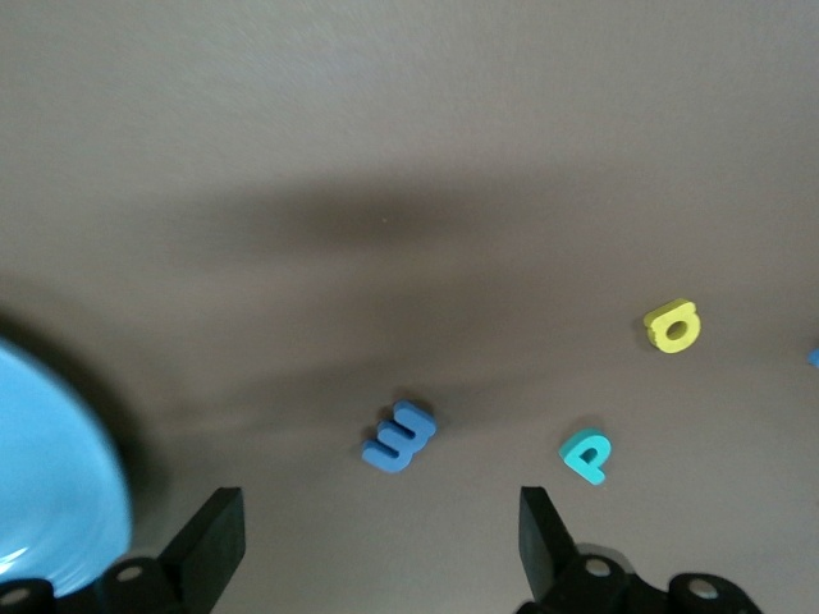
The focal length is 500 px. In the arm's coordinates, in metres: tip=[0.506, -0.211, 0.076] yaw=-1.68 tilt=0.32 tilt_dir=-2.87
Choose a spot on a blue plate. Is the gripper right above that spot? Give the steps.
Blue plate: pixel (50, 473)
Spot straight below the gripper: (370, 376)
Error right in the picture: about -0.150 m
Error up in the picture: about -0.033 m
Picture right, in the arm's axes = (cos(yaw), sin(yaw)) = (cos(-1.68), sin(-1.68)) = (-0.109, -0.994)
Picture up, in the arm's axes = (-sin(yaw), cos(yaw)) = (0.994, -0.109)
Move = error right * picture right + error up * picture up = -0.150 * (-0.109, -0.994) + (-0.033) * (0.994, -0.109) = (-0.016, 0.153) m
New position = tip + move = (0.506, -0.211) + (-0.016, 0.153) = (0.490, -0.058) m
Length of the move = sqrt((-0.016)^2 + 0.153^2) = 0.154 m
Lined up (within 0.02 m)? 0.154 >= 0.02, so no
